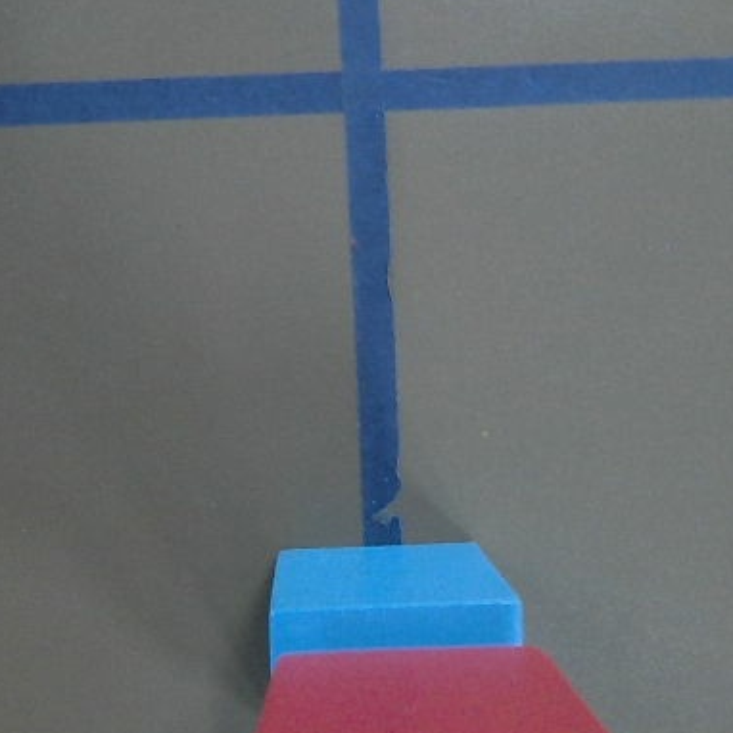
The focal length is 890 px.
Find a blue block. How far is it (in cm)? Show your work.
Position in the image: (377, 597)
Edges: (270, 609), (509, 587)
Span in the image = √((509 − 270)² + (609 − 587)²) = 240 px
Real span ≈ 4.8 cm
Depth = focal length × real span ÷ span in the image = 890 × 4.8 ÷ 240 = 17.8 cm
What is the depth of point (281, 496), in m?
0.222
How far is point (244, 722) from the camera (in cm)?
22.4
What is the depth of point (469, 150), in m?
0.220
